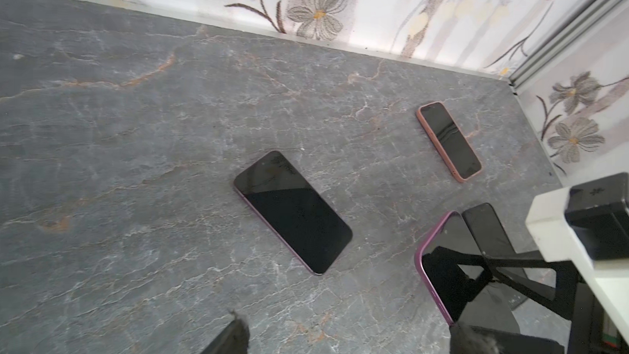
> hmm, the black phone near x=273, y=186... left of my hand or right?
Left.
> hmm, the purple phone case near x=440, y=223... left of my hand or right?
Right.
> Give the along-axis distance from the fingertip plane to the black phone near x=273, y=186. A rough figure will do. Don't use digits.
Twenty-one centimetres.
> What's the range from the camera to the purple phone case near x=440, y=223? A rough figure will do. Don't use digits.
Twenty-four centimetres.
